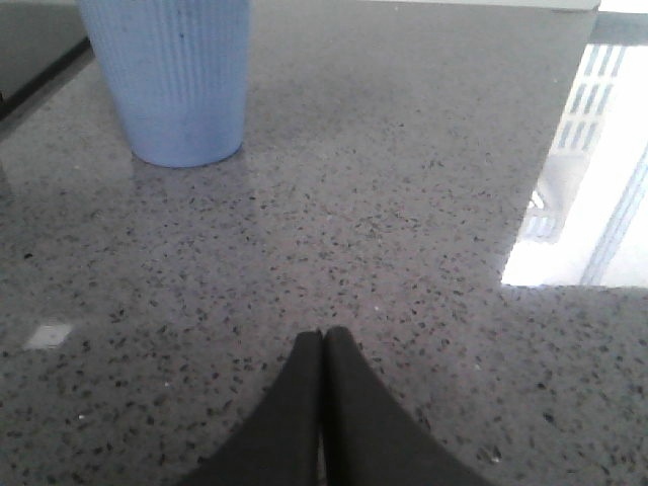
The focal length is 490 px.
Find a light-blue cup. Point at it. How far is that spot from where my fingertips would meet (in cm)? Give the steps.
Where the fingertips would meet: pixel (330, 367), depth ≈ 11.7 cm
Light-blue cup: pixel (172, 56), depth ≈ 20.7 cm
Forward = object depth - fingertip depth = 20.7 - 11.7 = 9.0 cm
Right of the fingertips ≈ -6.5 cm
Down from the fingertips ≈ -10.5 cm
Total distance = sqrt(forward^2 + right^2 + down^2) = sqrt(9.0^2 + (-6.5)^2 + (-10.5)^2) = 15.3 cm
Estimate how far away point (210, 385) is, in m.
0.14
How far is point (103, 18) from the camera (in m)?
0.19
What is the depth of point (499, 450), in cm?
13.4
